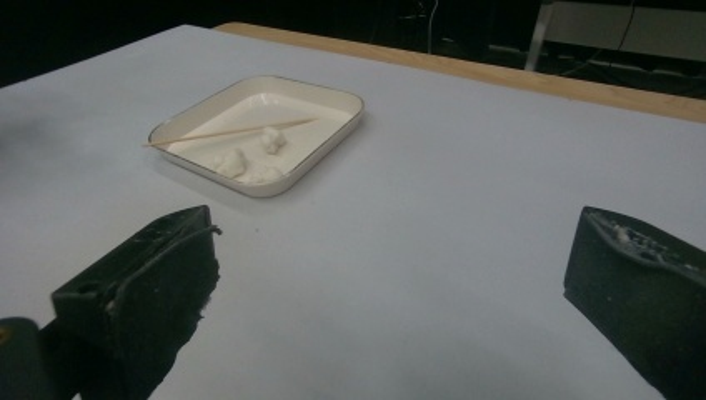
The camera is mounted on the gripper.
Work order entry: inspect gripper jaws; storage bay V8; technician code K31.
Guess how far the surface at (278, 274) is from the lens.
The camera is separated from the surface at (278, 274) by 21.5 cm.
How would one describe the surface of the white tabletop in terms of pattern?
The white tabletop is plain, with no printed pattern.
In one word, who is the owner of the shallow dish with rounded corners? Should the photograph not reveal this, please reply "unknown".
Unknown
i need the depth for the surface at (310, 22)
The distance between the lens and the surface at (310, 22) is 152.7 cm.
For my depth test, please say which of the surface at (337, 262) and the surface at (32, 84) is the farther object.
Seen from the camera, of the surface at (337, 262) and the surface at (32, 84) the further one is the surface at (32, 84).
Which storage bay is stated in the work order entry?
Storage bay V8
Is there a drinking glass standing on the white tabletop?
No, there is not.
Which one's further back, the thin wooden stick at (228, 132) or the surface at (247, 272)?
Comparing the surface at (247, 272) and the thin wooden stick at (228, 132), the more distant object is the thin wooden stick at (228, 132).
